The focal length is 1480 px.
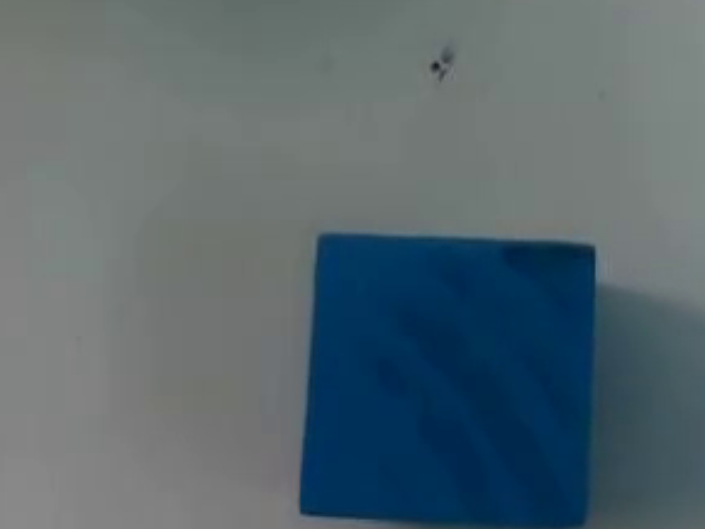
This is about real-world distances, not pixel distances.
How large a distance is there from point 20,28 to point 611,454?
15.6 centimetres

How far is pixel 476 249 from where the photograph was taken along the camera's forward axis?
257 millimetres

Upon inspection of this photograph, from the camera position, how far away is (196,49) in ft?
1.056

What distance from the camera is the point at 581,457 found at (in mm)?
249

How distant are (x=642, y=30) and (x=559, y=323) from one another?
0.285 feet

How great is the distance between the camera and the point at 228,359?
310mm

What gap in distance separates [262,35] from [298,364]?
0.072 meters

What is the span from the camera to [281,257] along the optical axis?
0.312m

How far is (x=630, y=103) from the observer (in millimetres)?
309

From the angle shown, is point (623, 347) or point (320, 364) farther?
point (623, 347)

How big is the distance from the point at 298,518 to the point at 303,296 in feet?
0.150

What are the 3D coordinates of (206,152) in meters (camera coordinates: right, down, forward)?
(-0.031, -0.024, 0.318)

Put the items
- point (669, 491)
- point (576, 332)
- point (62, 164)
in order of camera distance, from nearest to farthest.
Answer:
point (576, 332), point (669, 491), point (62, 164)

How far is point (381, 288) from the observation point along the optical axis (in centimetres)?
25.8

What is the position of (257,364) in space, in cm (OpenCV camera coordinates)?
(-2.0, 2.1, 30.9)

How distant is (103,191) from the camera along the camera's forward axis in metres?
0.319

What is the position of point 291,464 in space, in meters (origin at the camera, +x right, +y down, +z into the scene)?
(-0.012, 0.041, 0.305)

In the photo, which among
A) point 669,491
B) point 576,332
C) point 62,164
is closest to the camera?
point 576,332

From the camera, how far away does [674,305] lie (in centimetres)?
30.1

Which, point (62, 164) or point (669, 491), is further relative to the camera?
point (62, 164)

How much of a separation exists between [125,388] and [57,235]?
0.119 ft

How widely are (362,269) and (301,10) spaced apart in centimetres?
8.4
